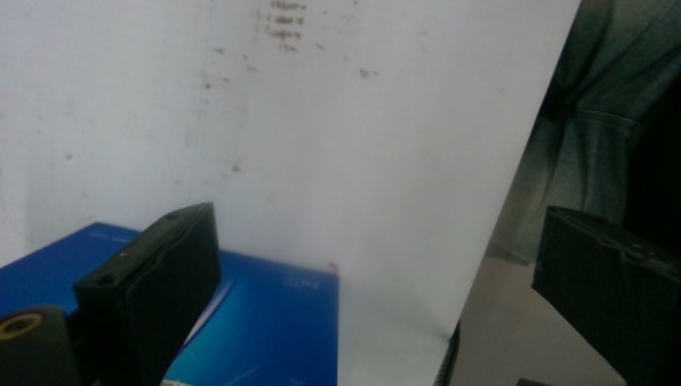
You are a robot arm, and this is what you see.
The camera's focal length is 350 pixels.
Operator: How much distance separates the camera from the spot at (360, 206)? A rough figure will do.
Robot: ~335 millimeters.
Operator: Would you say the spot at (444, 98) or the spot at (570, 158) is farther from the camera?
Robot: The spot at (570, 158).
Operator: From this vantage point, how far off is the spot at (556, 106)? A rough figure will do.
Robot: ~491 millimeters.
Operator: Need depth of the spot at (63, 49) from the camera. A rough figure will do.
Robot: ~295 millimeters.
Operator: What's the distance from my viewpoint to the spot at (495, 105)? A rough figure will do.
Robot: ~310 millimeters.
